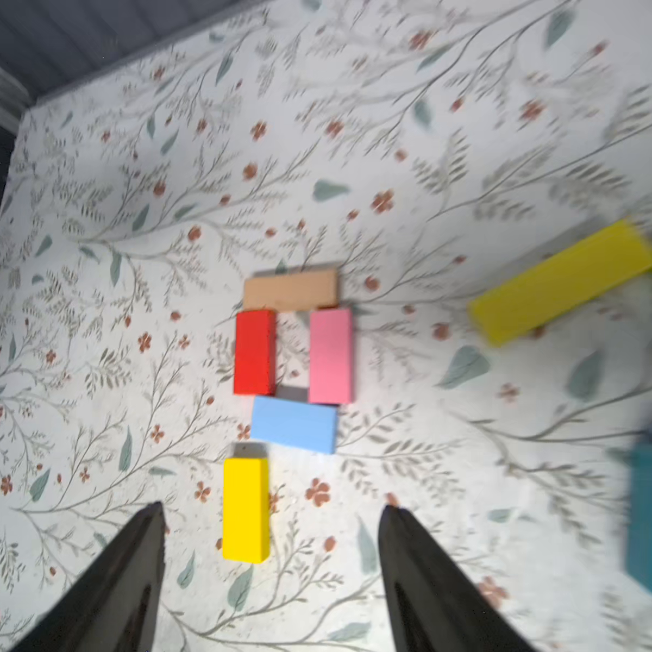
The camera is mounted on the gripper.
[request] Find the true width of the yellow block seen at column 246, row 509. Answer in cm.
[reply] 3.4 centimeters
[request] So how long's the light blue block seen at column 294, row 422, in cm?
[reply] 6.0 centimeters
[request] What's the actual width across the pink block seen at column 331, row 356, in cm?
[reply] 3.1 centimeters
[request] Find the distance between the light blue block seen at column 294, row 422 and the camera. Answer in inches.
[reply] 9.9 inches
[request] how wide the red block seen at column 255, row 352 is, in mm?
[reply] 33 millimeters
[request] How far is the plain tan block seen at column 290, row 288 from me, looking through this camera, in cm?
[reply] 27.9 centimeters
